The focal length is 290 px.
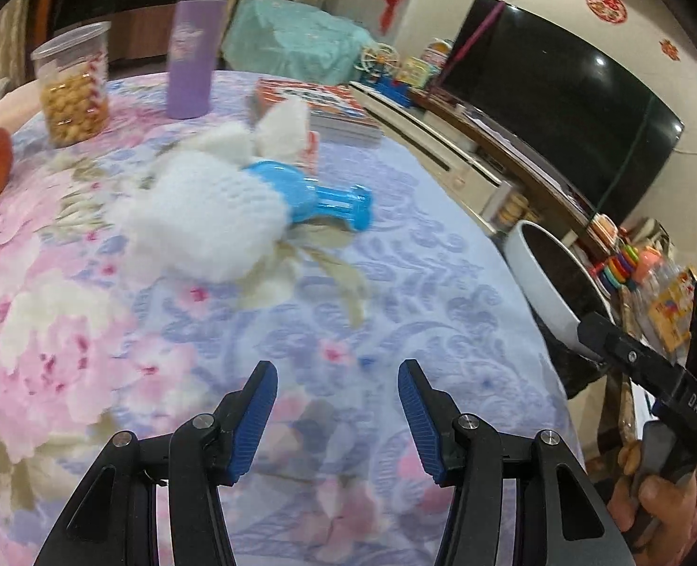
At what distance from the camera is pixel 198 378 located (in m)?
0.124

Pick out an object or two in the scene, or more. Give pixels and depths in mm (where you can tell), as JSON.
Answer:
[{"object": "blue plastic toy", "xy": [320, 202], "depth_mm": 205}, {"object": "lilac bottle", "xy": [190, 68], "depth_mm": 238}, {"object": "dark television", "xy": [560, 124]}, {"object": "table", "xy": [395, 275], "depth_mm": 210}]

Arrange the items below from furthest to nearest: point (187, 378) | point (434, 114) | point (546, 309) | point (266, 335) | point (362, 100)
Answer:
point (362, 100) → point (434, 114) → point (546, 309) → point (266, 335) → point (187, 378)

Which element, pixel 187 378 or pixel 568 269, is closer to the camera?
pixel 187 378

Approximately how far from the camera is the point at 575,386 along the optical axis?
0.224 m

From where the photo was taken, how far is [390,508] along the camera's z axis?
11.1 centimetres

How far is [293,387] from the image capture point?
0.454ft

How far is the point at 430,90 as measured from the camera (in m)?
1.279

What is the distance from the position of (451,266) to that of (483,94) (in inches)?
57.29

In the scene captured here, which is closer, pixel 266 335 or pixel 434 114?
pixel 266 335

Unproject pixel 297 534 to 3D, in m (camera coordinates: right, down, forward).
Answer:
(-0.021, 0.111, 0.091)

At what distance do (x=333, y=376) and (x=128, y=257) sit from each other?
5.81 inches

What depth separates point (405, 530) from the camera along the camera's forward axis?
4.08 inches

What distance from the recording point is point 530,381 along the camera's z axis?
0.189 meters

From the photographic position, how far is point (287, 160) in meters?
0.201

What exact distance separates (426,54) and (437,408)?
207.0 cm

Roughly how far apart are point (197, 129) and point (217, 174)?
20.8 centimetres

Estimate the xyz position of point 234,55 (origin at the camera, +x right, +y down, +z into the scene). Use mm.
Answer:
(-801, -1674, 1520)
